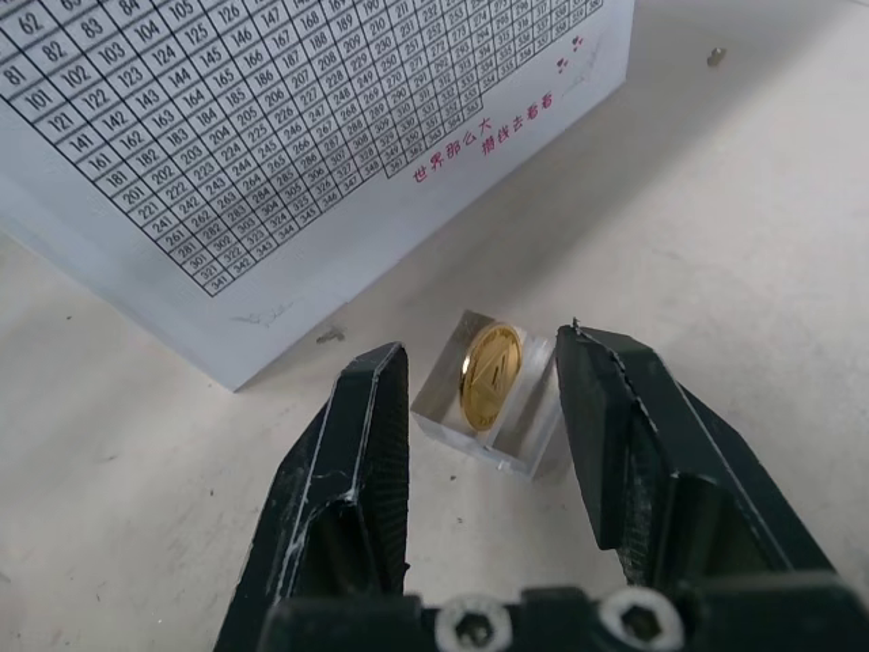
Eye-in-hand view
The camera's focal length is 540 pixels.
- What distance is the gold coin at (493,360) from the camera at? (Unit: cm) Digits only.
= 11.2
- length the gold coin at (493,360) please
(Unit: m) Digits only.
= 0.022
